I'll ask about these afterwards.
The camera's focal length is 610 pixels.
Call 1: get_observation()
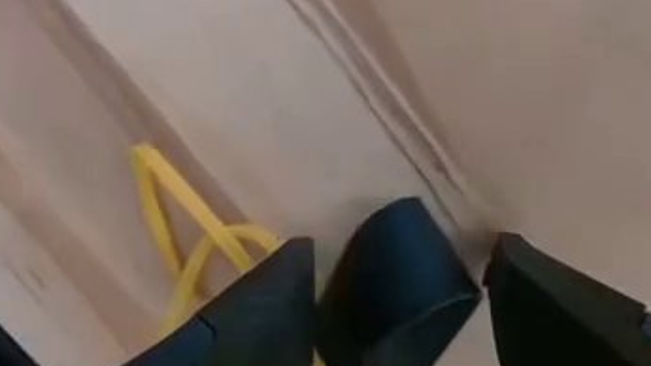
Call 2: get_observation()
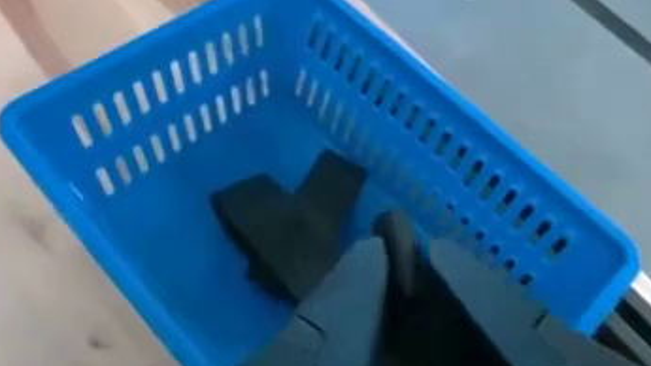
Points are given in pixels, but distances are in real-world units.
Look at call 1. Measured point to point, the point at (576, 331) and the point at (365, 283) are 4.5 cm apart.
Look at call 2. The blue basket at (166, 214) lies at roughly 21.7 cm from the camera.
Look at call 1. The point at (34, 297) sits 16.6 cm from the camera.
